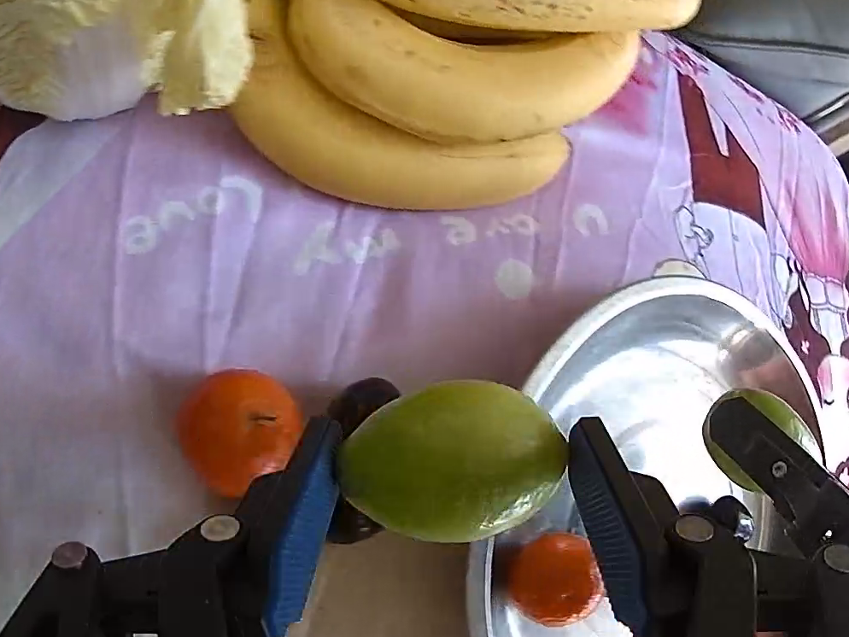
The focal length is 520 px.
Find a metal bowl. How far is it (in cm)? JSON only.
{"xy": [659, 349], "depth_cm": 24.5}
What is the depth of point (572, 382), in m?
0.218
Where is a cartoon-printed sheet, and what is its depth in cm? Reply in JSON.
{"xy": [0, 295], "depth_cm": 14.0}
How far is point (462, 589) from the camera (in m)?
0.178
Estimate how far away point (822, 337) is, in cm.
31.3
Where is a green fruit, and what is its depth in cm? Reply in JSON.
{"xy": [451, 461], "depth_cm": 10.3}
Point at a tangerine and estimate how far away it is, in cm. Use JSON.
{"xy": [242, 423], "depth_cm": 14.3}
